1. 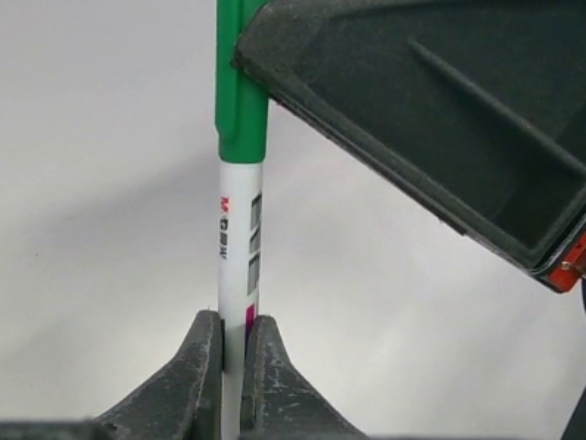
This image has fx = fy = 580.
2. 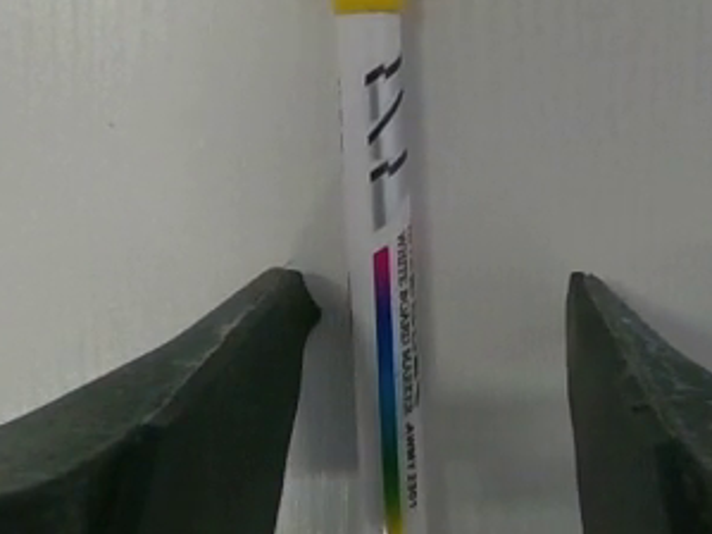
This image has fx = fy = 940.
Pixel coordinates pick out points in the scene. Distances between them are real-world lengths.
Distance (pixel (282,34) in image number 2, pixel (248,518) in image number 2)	7cm.
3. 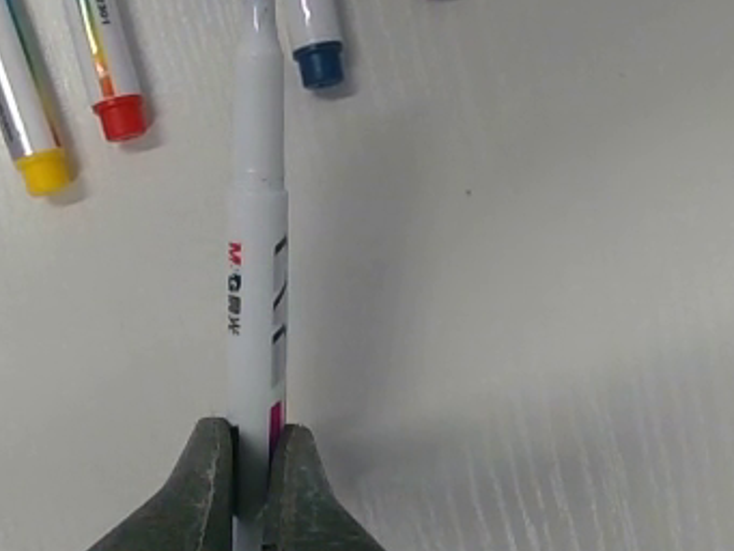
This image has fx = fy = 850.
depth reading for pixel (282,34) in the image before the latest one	15cm.
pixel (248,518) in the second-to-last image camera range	12cm.
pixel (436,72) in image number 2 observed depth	15cm.
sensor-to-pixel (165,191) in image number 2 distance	16cm.
